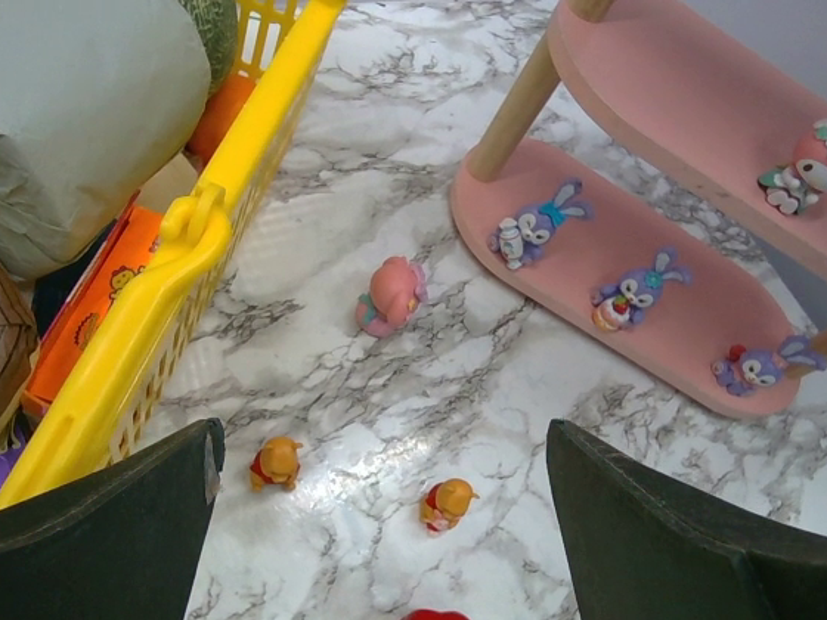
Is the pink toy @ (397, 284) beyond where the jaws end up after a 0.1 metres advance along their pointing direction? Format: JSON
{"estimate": true}
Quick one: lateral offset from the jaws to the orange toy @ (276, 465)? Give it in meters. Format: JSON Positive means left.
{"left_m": 0.074}
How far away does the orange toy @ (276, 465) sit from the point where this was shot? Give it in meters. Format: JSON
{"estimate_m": 0.356}
